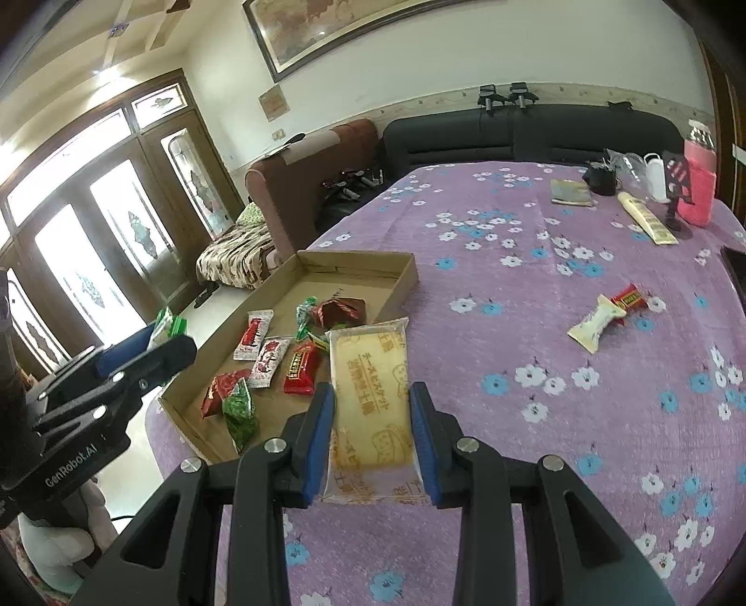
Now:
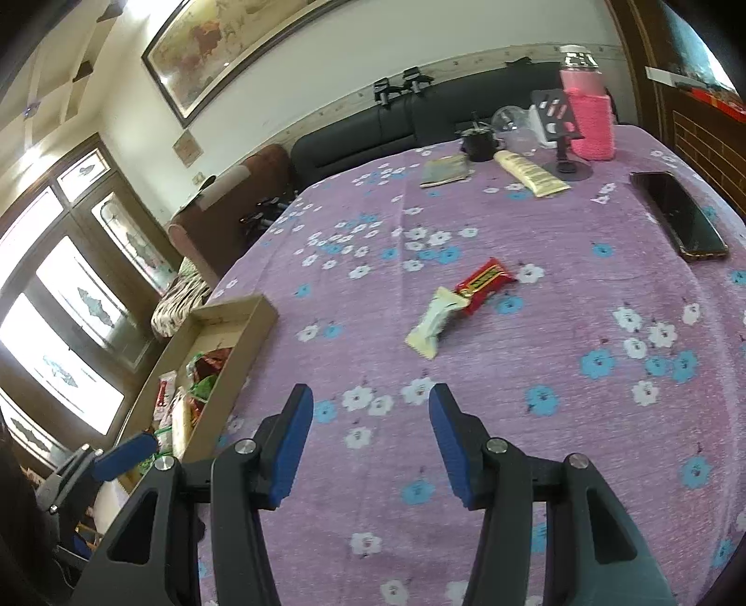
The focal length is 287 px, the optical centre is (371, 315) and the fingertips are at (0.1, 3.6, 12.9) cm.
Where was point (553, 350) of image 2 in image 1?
[674, 367]
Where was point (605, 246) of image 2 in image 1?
[703, 299]
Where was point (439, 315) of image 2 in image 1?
[606, 318]
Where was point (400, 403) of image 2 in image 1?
[571, 386]
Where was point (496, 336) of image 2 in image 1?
[637, 347]
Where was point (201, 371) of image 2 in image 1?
[329, 316]
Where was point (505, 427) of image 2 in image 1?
[647, 417]
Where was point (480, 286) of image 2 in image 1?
[629, 303]
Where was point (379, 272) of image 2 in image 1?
[531, 266]
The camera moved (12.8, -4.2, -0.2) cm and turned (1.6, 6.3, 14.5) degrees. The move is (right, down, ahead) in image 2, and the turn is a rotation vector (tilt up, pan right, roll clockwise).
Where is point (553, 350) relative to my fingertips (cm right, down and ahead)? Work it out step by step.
Same point in image 1: (674, 367)
Lens distortion: too large to triangulate
Estimated depth ≈ 17.1 cm
Right of the camera ≈ 12.8 cm
Down from the camera ≈ 2.5 cm
Offset = (right, down, depth) - fingertips = (12.8, 2.5, 17.1) - (0.1, 3.6, 12.9) = (12.7, -1.1, 4.2) cm
Between the fingers? no
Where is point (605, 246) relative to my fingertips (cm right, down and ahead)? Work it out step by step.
Same point in image 1: (703, 299)
Lens distortion: too large to triangulate
Estimated depth ≈ 19.8 cm
Right of the camera ≈ 22.1 cm
Down from the camera ≈ -6.5 cm
Offset = (right, down, depth) - fingertips = (22.1, -6.5, 19.8) - (0.1, 3.6, 12.9) = (22.0, -10.1, 6.9) cm
Between the fingers? no
